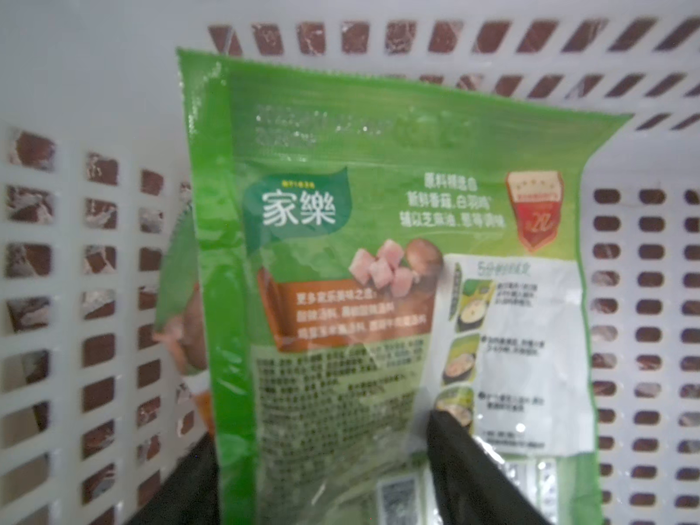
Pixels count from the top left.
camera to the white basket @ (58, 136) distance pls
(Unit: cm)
5.8 centimeters
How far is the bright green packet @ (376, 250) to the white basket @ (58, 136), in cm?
7.3 centimeters
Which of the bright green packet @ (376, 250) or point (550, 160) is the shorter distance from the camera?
The bright green packet @ (376, 250)
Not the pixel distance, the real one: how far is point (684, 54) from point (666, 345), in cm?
9.3 centimeters
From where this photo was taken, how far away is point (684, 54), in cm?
7.4 centimeters
